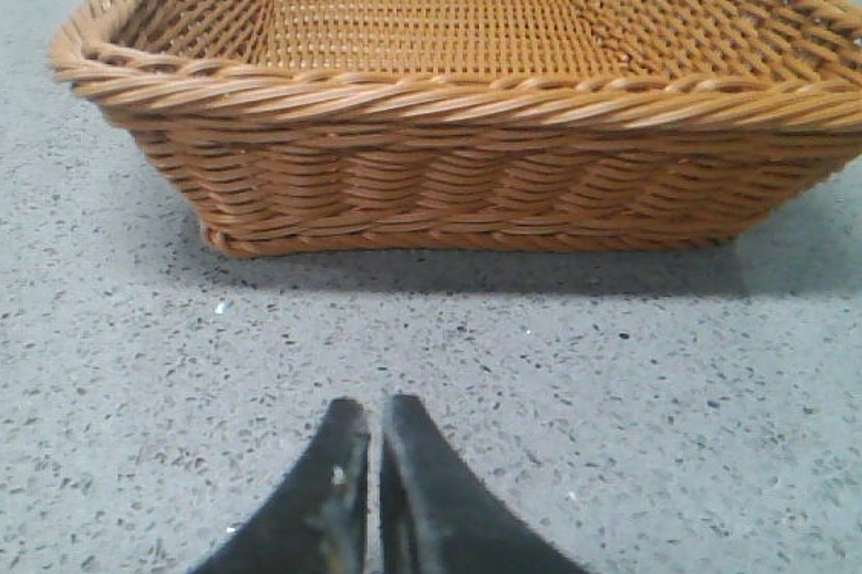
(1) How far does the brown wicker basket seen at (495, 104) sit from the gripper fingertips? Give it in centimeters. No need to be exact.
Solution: 10 centimeters
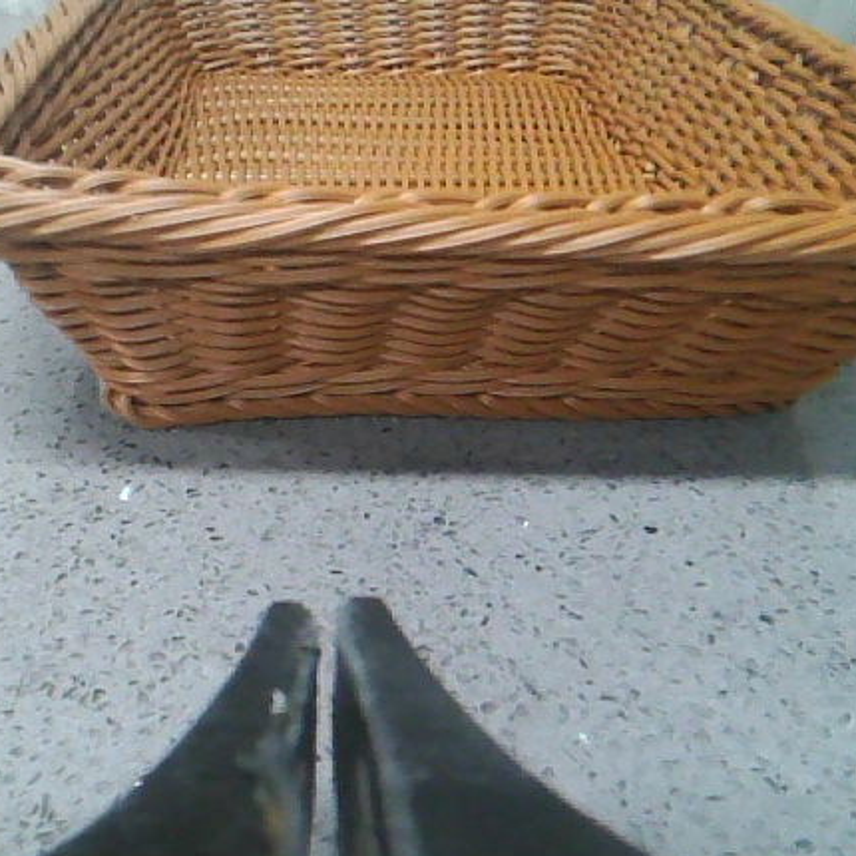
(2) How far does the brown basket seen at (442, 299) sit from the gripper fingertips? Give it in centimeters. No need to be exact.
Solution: 10 centimeters
